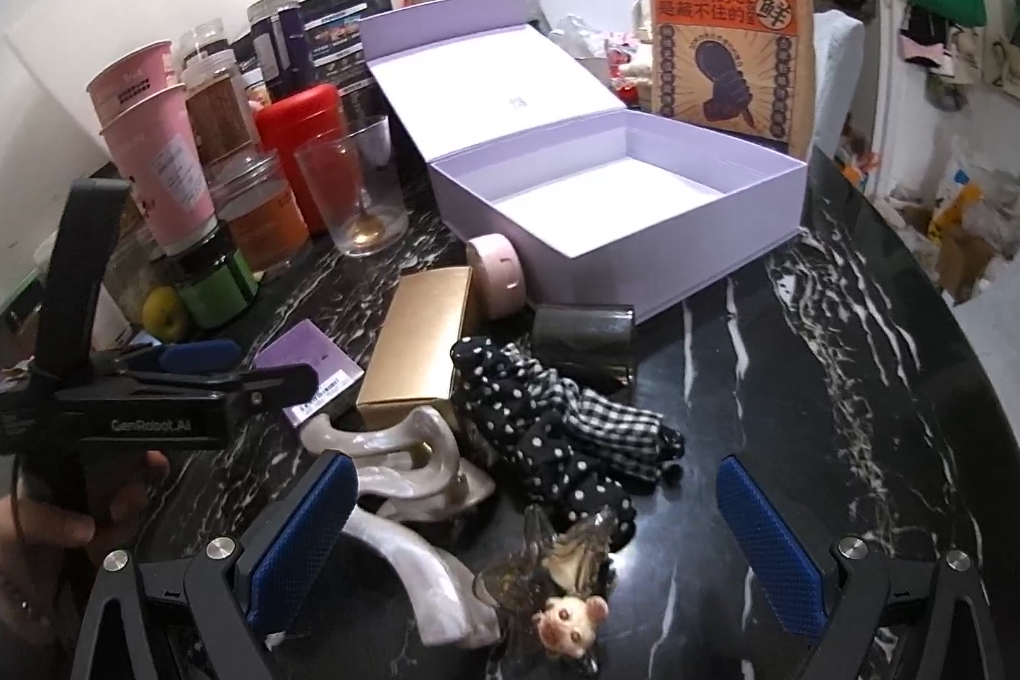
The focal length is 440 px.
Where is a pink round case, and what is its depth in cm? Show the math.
Pixel: (497, 274)
Edges: (485, 235), (508, 316)
Size in pixels = sqrt((508 - 485)^2 + (316 - 235)^2) = 84 px
True size ≈ 4.8 cm
Distance = focal length * true size / size in pixels = 440 * 4.8 / 84 = 25.1 cm
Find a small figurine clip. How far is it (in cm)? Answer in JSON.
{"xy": [568, 614], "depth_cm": 10.4}
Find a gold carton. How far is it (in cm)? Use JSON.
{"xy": [419, 344], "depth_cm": 19.8}
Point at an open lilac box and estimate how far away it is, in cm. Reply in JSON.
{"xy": [617, 196], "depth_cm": 37.2}
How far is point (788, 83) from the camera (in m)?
0.290
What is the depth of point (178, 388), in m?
0.116
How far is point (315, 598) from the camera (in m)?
0.141
